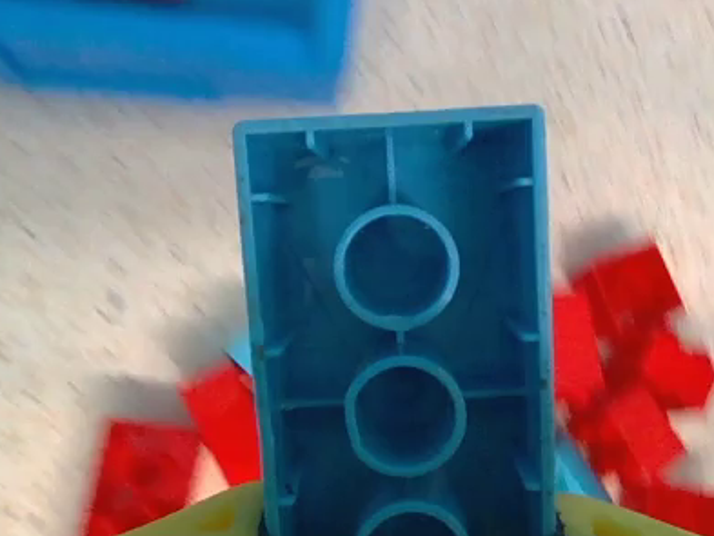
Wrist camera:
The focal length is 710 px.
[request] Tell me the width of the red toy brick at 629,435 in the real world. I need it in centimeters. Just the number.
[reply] 3
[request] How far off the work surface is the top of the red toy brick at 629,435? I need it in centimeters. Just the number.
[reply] 3
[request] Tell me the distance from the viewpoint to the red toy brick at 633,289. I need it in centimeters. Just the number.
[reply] 27
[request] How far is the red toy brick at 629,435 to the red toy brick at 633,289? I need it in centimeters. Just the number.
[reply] 6
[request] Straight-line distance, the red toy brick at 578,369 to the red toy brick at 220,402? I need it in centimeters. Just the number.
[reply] 12
